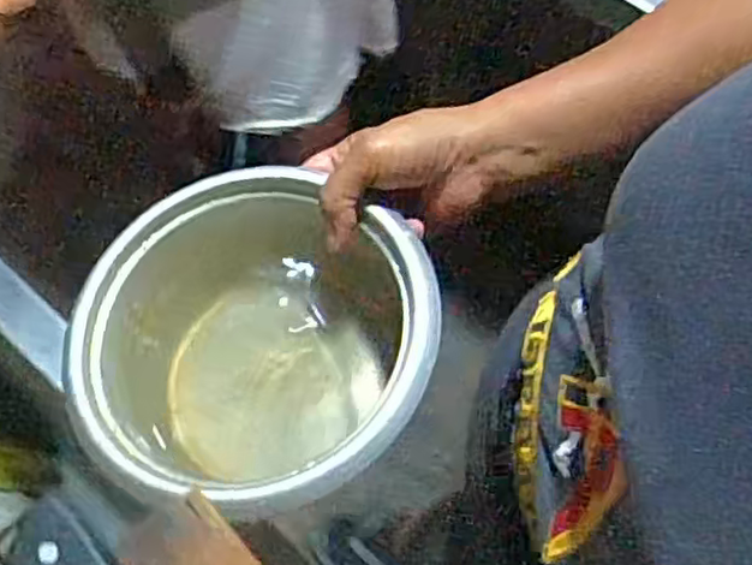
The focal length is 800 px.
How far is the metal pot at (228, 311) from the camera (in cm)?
45.5
